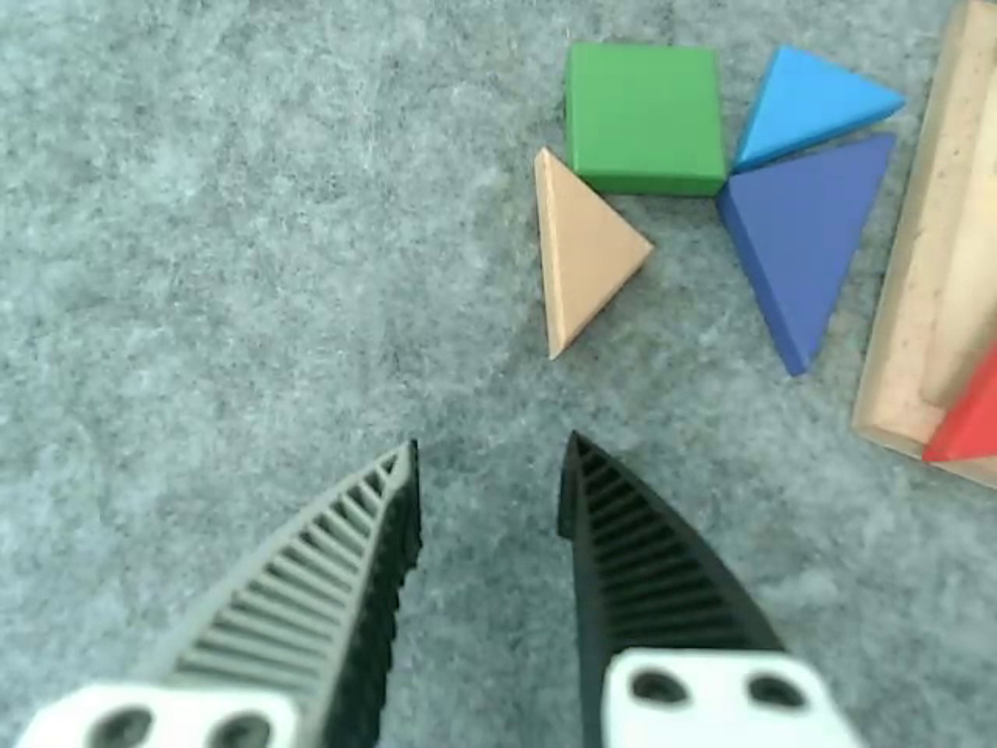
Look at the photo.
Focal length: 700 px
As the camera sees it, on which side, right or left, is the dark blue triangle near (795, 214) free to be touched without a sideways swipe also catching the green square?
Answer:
Right
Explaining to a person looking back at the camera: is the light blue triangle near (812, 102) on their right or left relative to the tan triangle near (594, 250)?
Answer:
Left
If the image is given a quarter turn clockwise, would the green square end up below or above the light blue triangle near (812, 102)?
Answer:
Above
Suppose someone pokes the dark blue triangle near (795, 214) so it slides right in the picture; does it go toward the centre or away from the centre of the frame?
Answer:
Away from the centre
